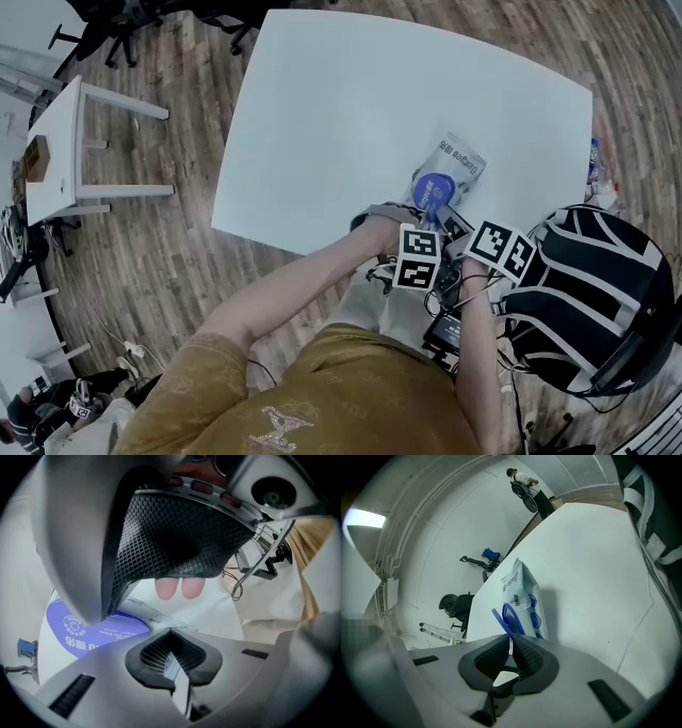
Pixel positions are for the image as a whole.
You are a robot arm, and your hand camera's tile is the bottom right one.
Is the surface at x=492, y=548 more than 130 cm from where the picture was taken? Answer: Yes
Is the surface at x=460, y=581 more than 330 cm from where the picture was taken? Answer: No
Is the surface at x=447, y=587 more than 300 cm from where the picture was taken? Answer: No
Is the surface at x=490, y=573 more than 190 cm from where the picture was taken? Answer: Yes
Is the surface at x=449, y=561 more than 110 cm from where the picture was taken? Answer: Yes
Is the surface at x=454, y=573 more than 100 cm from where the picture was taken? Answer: Yes
